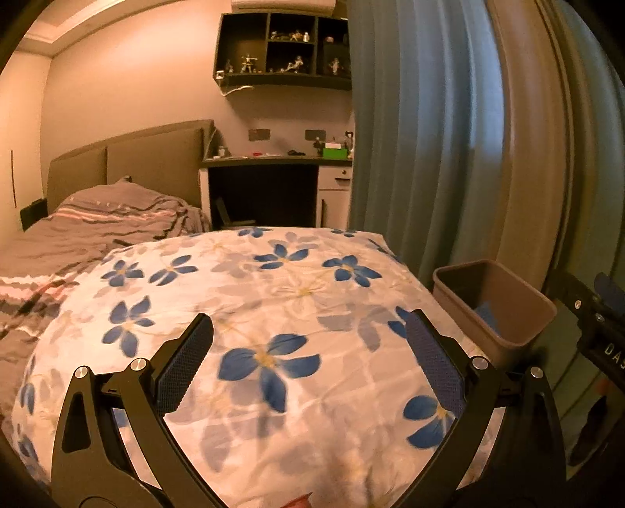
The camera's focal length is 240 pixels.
* **the wall shelf located at <281, 51> range from camera (centimetres):** 130.1
* **range offset pixel <173, 105> behind the floral duvet located at <274, 281> (centimetres):** 105.6
* **more remote of the dark desk located at <266, 188> and pixel <184, 351>:** dark desk located at <266, 188>
* **pixel <211, 81> range from camera (centimetres):** 141.6
